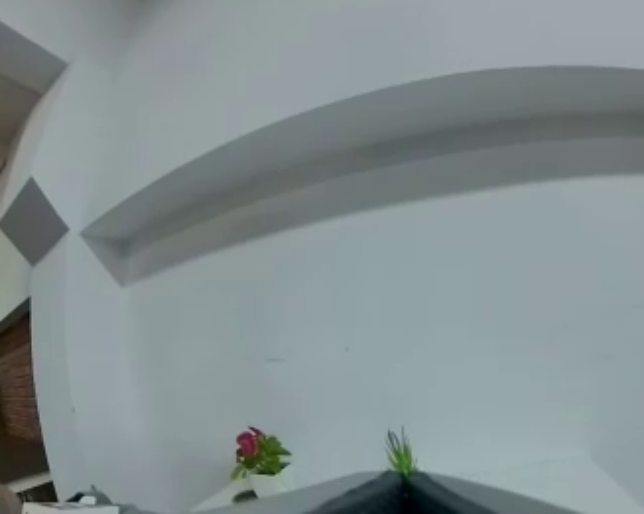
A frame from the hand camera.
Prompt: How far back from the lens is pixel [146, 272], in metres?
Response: It's about 0.917 metres away.

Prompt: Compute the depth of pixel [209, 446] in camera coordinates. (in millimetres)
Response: The depth is 695 millimetres.

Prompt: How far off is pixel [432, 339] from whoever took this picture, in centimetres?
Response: That's 52.7 centimetres.

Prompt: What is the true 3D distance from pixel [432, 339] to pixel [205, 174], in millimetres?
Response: Close to 634 millimetres.

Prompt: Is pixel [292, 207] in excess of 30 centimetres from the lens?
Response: yes

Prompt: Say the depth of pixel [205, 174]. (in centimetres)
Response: Approximately 73.0 centimetres.

